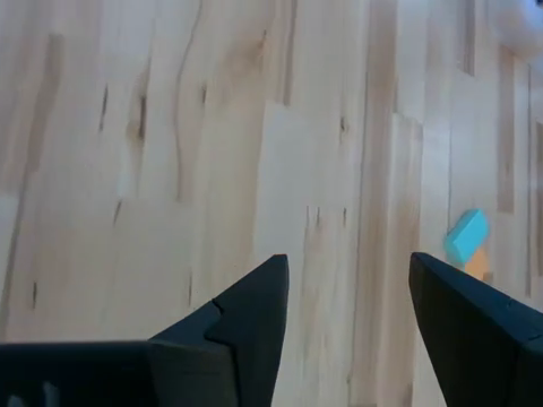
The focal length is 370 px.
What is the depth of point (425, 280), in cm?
9.3
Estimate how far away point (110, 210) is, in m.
0.210
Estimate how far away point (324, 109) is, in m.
0.302
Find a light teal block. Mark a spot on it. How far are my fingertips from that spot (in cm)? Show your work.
Where the fingertips would meet: pixel (348, 271), depth: about 11.0 cm
Light teal block: pixel (465, 237), depth: about 37.6 cm
Forward = object depth - fingertip depth = 37.6 - 11.0 = 26.6 cm
Right of the fingertips: about 14.5 cm
Down from the fingertips: about 1.2 cm
Distance = sqrt(forward^2 + right^2 + down^2) = sqrt(26.6^2 + 14.5^2 + 1.2^2) = 30.3 cm
